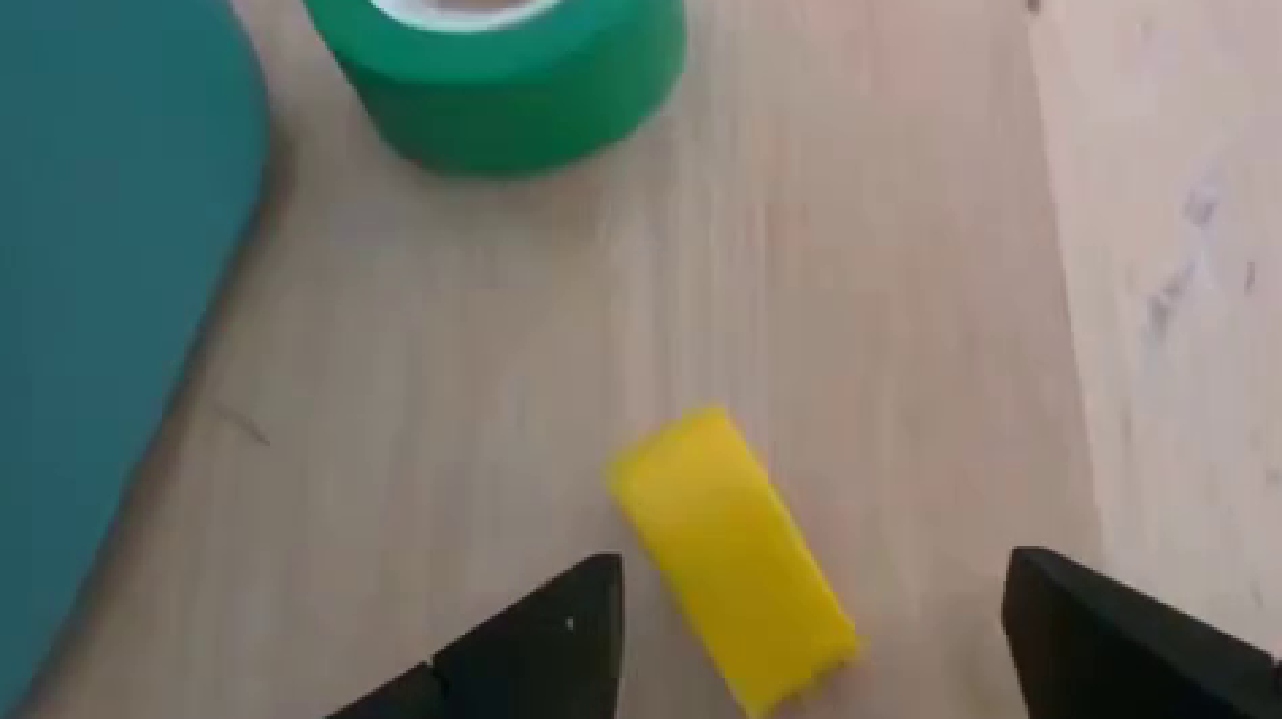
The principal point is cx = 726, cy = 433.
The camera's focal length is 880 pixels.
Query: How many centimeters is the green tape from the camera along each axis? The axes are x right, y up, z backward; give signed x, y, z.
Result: (-3.6, 6.0, -13.3)
